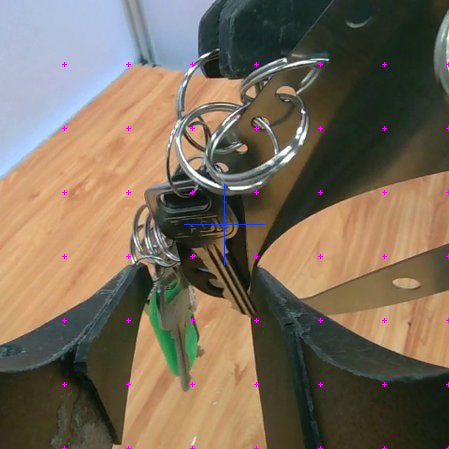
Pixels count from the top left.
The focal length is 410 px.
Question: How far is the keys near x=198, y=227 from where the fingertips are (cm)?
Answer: ~3.0 cm

